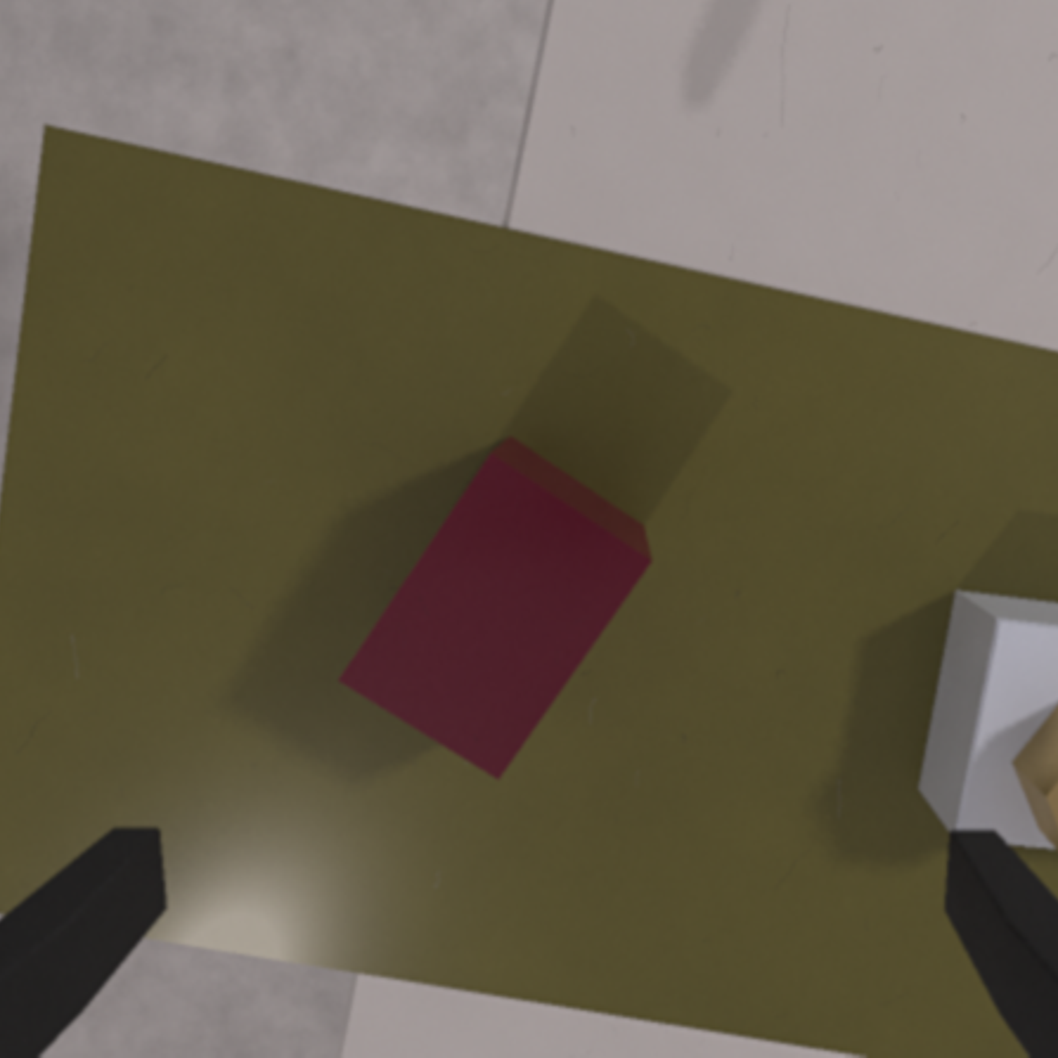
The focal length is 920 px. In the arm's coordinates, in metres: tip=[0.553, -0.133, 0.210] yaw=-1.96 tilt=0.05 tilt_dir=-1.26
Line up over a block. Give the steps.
Block: at (500, 607)
Going straight down, the gripper lands at: (579, 620)
Error right in the image ≈ -0.020 m
Error up in the image ≈ 0.004 m
Image right, in the arm's axes = (cos(yaw), sin(yaw)) = (cos(-1.96), sin(-1.96)) = (-0.379, -0.925)
Image up, in the arm's axes = (-sin(yaw), cos(yaw)) = (0.925, -0.379)
Move = error right × image right + error up × image up = -0.020 × (-0.379, -0.925) + 0.004 × (0.925, -0.379) = (0.011, 0.017) m
Target = tip + move = (0.553, -0.133) + (0.011, 0.017) = (0.564, -0.116) m
Length of the move = √(0.011² + 0.017²) = 0.02025 m
Lined up before the move (within 0.02 m)? 0.02025 ≥ 0.02, so no
